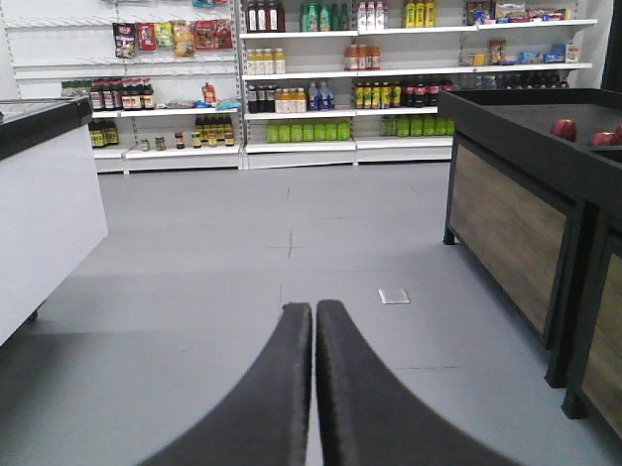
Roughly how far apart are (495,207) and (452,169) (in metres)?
0.532

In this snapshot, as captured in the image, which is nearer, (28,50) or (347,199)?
(347,199)

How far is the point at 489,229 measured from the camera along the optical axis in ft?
6.376

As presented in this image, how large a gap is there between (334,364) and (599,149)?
1.314 meters

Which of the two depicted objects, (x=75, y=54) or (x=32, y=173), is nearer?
(x=32, y=173)

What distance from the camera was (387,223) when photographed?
2.811 metres

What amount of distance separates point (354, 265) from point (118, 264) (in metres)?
1.147

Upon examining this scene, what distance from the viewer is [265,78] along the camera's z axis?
3.822m

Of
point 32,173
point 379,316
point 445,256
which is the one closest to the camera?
point 32,173

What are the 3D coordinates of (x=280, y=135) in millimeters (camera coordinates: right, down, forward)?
(-261, -821, 4088)

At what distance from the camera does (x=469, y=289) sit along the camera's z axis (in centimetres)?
209.3

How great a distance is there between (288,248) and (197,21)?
2389 millimetres

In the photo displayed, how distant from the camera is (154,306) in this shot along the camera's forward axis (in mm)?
2034

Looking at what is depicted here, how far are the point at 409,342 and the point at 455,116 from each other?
3.117 feet

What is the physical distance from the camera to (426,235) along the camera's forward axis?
104.11 inches

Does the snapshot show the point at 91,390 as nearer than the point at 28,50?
Yes

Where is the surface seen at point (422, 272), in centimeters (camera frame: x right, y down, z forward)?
(50.4, 17.8, 224.9)

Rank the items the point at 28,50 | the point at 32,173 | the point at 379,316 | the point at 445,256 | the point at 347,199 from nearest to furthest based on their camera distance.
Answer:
the point at 32,173 < the point at 379,316 < the point at 445,256 < the point at 347,199 < the point at 28,50

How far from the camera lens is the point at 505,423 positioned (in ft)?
4.584

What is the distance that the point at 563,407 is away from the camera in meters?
1.423

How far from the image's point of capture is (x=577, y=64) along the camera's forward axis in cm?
382.8

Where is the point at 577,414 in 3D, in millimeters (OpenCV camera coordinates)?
(738, 504, 1395)

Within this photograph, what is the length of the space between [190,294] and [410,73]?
2649 millimetres
